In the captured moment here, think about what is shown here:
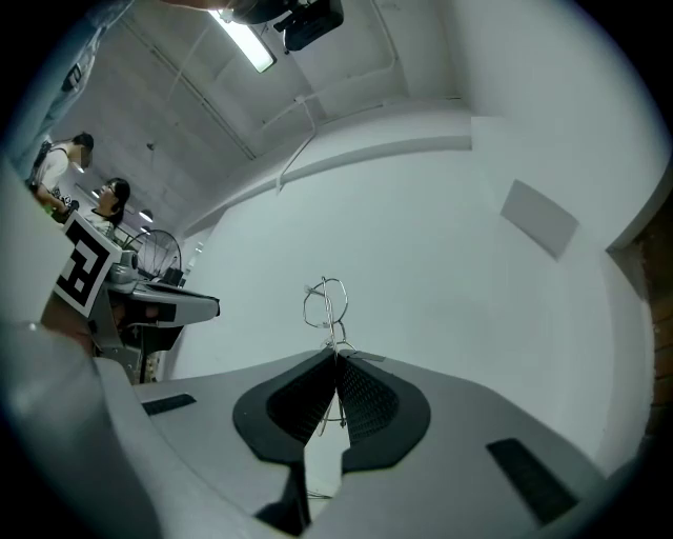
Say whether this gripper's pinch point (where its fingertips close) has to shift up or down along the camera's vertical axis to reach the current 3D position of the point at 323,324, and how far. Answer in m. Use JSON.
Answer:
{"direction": "down", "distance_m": 0.105}

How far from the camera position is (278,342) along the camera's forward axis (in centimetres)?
48.5

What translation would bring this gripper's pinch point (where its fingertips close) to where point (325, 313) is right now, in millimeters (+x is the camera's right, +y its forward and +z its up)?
(-30, 360, -75)

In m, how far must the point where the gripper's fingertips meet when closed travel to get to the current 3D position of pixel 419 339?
0.321

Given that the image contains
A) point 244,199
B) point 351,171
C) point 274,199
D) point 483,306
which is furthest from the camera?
point 244,199

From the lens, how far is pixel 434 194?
1.650 feet

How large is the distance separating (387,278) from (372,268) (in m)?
0.056

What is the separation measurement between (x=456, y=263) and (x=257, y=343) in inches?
27.46

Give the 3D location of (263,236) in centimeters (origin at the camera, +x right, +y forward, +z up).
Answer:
(-42.1, 84.4, 19.4)

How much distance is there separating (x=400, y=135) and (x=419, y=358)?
1.042 meters

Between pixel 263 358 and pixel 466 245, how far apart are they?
732mm

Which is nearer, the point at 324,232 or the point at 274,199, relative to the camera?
the point at 324,232

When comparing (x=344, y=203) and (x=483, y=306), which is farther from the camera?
(x=344, y=203)

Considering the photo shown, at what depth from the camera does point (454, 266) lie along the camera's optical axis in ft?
1.215

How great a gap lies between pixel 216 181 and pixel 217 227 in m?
2.488

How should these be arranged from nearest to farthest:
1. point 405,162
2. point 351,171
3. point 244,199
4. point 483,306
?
point 483,306 < point 405,162 < point 351,171 < point 244,199

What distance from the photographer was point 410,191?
556mm

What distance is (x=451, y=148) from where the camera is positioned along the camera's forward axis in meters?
0.576

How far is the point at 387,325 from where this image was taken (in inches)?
14.94

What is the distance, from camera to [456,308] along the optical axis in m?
0.325

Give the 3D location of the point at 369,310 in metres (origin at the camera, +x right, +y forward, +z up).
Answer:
(0.086, 0.418, -0.107)

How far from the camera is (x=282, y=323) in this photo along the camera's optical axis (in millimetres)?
514

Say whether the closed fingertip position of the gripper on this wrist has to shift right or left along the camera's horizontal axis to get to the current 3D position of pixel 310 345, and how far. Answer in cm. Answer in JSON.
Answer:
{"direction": "left", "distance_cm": 7.1}

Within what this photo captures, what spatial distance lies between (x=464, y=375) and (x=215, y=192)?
12.713ft

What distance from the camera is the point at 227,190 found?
1890 mm

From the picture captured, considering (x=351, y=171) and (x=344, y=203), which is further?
(x=351, y=171)

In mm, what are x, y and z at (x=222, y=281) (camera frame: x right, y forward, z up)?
(-694, 836, -67)
